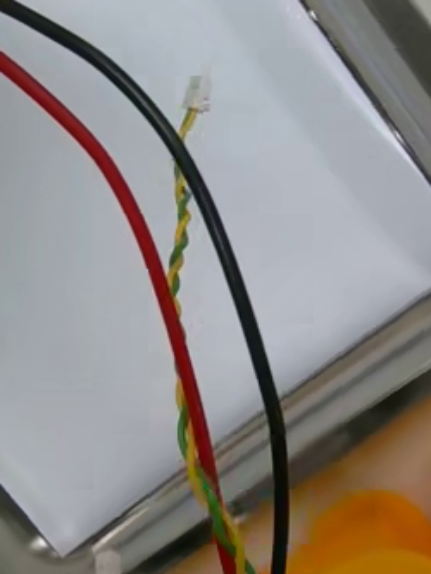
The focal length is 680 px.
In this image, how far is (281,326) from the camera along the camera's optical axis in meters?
0.262

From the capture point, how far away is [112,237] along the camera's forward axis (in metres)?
0.265

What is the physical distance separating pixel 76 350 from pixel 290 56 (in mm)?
136

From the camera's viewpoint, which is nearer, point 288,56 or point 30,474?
point 288,56

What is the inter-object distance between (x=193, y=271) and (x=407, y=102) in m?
0.097

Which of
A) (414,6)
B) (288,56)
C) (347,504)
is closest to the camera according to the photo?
(414,6)

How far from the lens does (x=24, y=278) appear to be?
10.72 inches

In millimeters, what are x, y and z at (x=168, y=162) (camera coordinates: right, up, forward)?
(-17, 44, 259)

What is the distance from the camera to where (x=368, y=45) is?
9.28 inches

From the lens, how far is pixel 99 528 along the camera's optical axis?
28.4 cm

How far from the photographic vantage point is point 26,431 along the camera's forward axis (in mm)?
282

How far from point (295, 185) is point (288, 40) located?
0.049 metres

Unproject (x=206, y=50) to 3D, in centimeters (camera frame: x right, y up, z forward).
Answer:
(-0.3, 8.2, 25.2)

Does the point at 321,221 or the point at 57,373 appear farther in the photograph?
the point at 57,373

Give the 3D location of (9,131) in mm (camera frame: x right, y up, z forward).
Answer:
(-75, 56, 265)

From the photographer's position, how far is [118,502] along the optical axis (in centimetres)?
28.2

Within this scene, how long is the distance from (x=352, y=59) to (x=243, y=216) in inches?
2.60

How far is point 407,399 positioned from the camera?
230mm

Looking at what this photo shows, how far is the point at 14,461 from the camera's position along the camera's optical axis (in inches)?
11.24

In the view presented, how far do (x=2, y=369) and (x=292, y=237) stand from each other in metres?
0.128

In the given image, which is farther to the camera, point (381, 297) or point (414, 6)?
point (381, 297)

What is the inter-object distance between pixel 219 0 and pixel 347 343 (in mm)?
130

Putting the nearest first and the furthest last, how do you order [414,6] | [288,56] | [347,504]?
1. [414,6]
2. [288,56]
3. [347,504]
